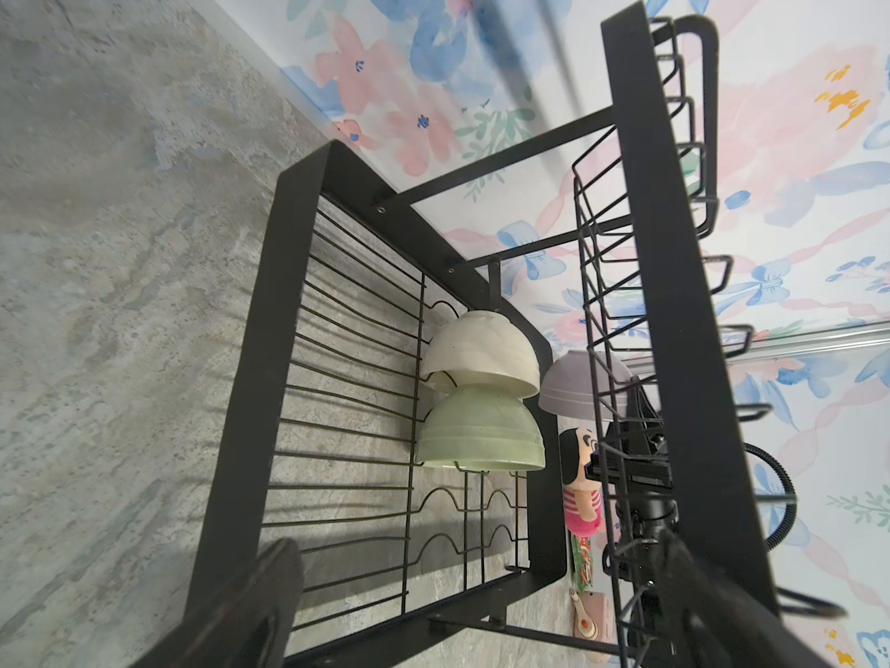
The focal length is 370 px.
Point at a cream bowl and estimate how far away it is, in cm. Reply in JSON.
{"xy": [482, 347], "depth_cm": 30.7}
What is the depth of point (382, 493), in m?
0.309
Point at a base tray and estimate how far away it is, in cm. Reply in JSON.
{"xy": [246, 371], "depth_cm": 19.3}
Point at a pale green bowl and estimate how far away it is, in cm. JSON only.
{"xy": [476, 430], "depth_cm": 28.4}
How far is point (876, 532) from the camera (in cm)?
64.7
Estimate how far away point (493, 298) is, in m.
0.405
